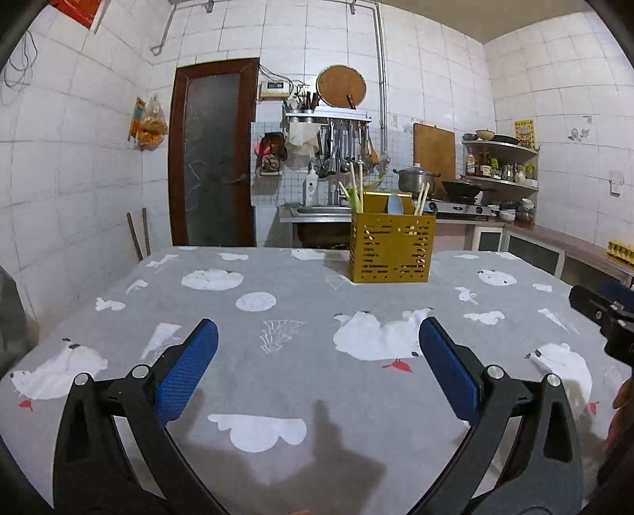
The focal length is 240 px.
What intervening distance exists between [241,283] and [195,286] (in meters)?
0.09

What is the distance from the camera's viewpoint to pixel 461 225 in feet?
4.49

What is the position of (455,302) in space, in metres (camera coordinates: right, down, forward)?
(0.232, 0.083, 0.356)

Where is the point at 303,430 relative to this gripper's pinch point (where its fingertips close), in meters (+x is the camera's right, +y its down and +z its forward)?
(-0.010, 0.104, 0.024)

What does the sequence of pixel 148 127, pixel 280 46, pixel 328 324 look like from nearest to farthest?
pixel 328 324
pixel 148 127
pixel 280 46

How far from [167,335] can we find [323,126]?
1.59 metres

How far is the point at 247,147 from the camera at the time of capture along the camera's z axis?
5.020ft

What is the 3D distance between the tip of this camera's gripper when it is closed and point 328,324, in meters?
0.19

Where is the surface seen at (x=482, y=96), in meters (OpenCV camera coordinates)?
(1.657, -1.560, 1.647)

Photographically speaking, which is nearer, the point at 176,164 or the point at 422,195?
the point at 422,195

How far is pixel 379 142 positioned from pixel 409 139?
270mm

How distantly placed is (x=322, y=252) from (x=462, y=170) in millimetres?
1903

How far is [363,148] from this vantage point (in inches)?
62.84

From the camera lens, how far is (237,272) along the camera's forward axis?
46.3cm

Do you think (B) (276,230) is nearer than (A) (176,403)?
No

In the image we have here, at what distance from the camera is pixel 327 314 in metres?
0.33

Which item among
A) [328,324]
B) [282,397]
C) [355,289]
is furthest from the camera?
[355,289]

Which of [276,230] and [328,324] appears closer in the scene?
[328,324]

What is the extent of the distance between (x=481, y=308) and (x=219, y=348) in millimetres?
390

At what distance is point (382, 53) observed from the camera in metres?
1.43

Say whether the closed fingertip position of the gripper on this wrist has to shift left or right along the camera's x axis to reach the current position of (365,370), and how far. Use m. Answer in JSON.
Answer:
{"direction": "right", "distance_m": 0.049}

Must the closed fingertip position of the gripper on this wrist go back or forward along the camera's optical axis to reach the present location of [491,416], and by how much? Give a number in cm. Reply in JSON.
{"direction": "back", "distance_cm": 8.8}

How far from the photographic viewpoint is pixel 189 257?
1.720 feet

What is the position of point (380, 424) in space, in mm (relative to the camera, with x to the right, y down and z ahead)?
(52, 140, 159)

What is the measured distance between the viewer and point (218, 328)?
0.936ft

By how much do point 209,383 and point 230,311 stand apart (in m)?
0.14

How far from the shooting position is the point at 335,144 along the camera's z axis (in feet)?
5.10
